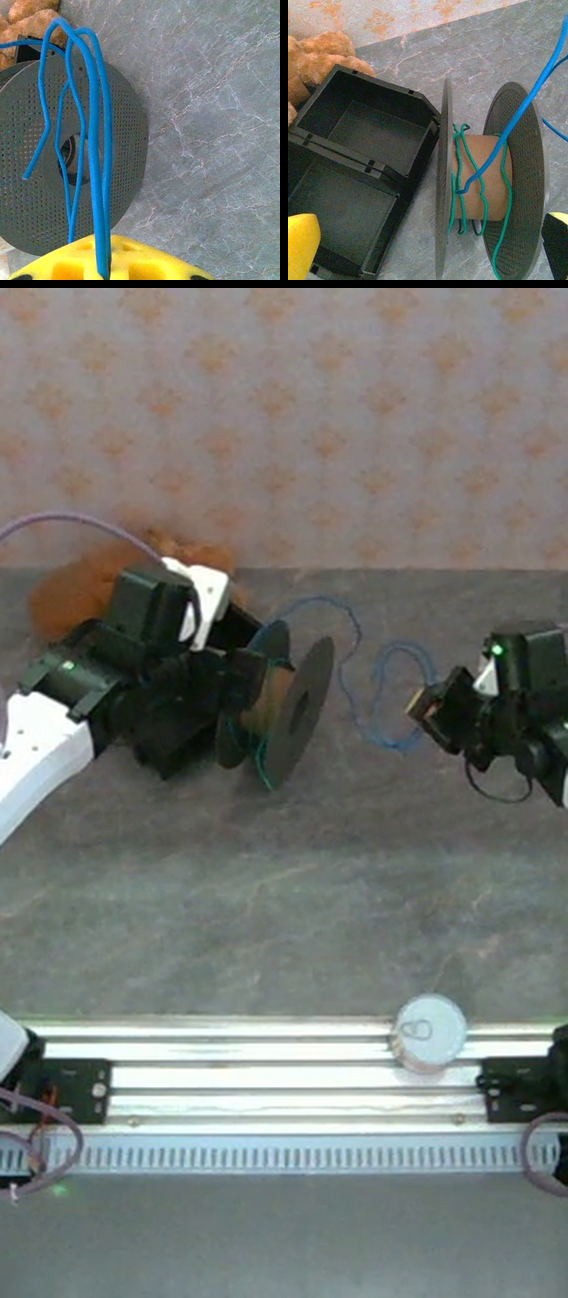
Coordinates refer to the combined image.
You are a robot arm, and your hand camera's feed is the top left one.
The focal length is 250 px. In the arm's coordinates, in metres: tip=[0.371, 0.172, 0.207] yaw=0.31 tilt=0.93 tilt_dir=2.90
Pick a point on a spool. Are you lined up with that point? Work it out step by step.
Spool: pixel (12, 194)
Where the gripper would land if lowered straight down: (276, 189)
Offset right in the image ≈ -0.149 m
Offset up in the image ≈ -0.002 m
Image right, in the arm's axes = (cos(yaw), sin(yaw)) = (cos(0.31), sin(0.31)) = (0.952, 0.305)
Image up, in the arm's axes = (-sin(yaw), cos(yaw)) = (-0.305, 0.952)
Move = offset right × image right + offset up × image up = -0.149 × (0.952, 0.305) + (-0.002) × (-0.305, 0.952) = (-0.141, -0.047) m
Target = tip + move = (0.371, 0.172) + (-0.141, -0.047) = (0.230, 0.125) m
Length of the move = √((-0.141)² + (-0.047)²) = 0.149 m
Lined up (within 0.02 m)? 0.149 ≥ 0.02, so no
